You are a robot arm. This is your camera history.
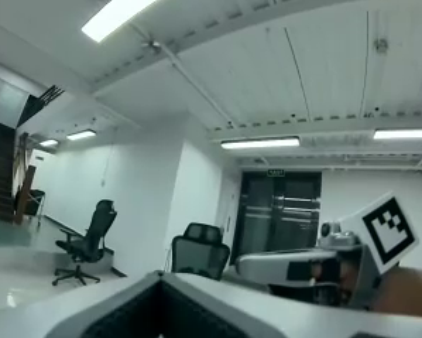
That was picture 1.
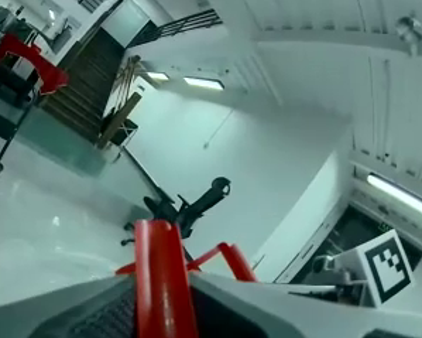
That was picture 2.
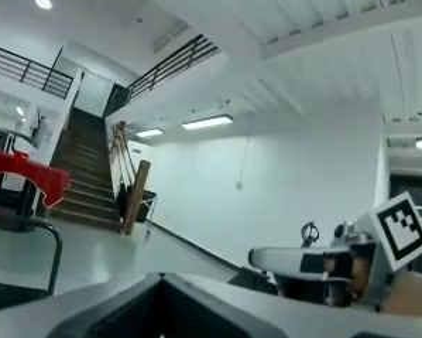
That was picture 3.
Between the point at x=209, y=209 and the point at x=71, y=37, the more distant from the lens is the point at x=71, y=37.
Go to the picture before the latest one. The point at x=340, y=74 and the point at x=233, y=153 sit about 1.79 m from each other.
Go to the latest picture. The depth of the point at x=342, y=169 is 2.44 m.
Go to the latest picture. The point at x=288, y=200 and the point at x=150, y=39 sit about 6.12 m from each other.
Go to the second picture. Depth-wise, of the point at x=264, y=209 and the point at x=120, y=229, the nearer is the point at x=120, y=229.
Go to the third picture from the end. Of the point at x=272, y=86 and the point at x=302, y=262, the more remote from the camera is the point at x=272, y=86.
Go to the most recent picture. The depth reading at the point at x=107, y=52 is 5.66 m.
